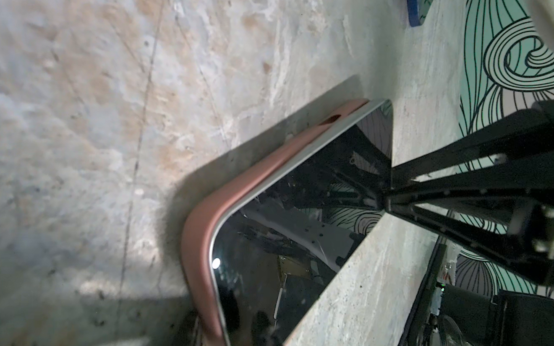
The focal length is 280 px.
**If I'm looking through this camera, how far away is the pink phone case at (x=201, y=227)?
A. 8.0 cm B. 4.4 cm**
A. 8.0 cm

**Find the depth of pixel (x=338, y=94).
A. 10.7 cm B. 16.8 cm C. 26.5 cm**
B. 16.8 cm

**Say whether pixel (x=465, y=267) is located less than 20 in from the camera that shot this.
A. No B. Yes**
A. No

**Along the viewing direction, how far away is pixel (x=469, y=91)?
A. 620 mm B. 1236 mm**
A. 620 mm

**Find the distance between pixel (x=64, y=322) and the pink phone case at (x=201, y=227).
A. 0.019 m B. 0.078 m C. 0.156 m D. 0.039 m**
D. 0.039 m

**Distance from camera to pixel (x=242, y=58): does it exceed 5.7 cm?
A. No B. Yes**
B. Yes

